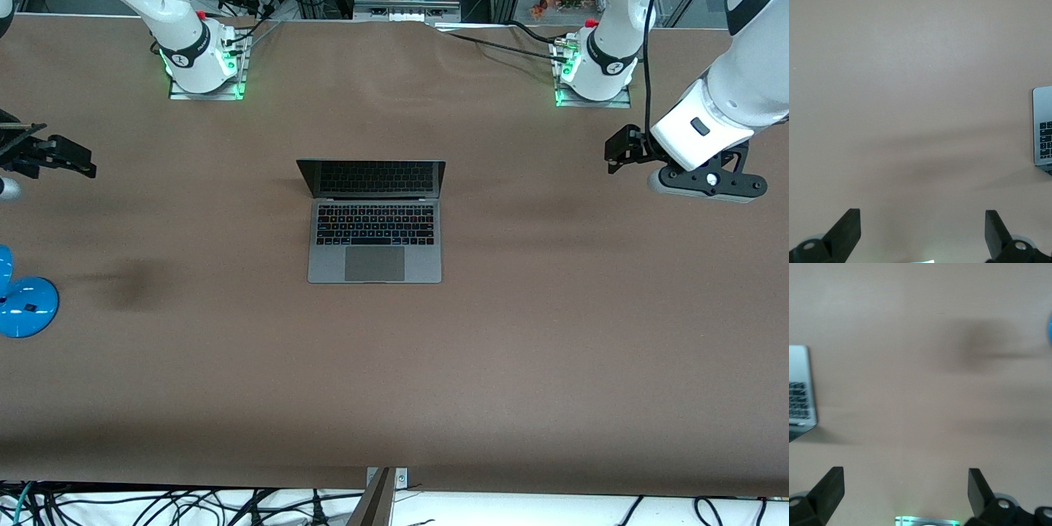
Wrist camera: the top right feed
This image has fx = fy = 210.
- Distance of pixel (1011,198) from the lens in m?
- 0.582 metres
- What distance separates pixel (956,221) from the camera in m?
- 0.606 metres
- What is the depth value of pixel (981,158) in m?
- 0.563 metres
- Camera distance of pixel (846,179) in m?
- 0.597 metres
